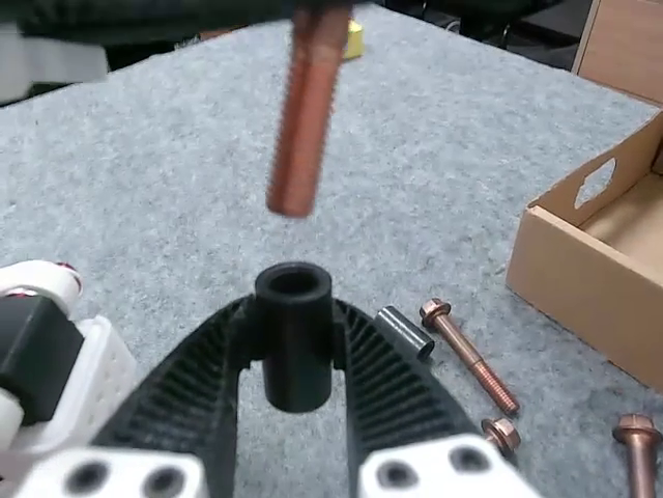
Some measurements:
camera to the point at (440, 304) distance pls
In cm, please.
I'd say 27.5 centimetres.
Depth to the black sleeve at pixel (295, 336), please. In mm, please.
120 millimetres from the camera.
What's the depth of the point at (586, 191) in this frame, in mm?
Approximately 352 millimetres.
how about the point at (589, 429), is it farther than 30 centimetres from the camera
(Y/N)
N
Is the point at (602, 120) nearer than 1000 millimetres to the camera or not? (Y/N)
Y
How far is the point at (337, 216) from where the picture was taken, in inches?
That's 14.2 inches.
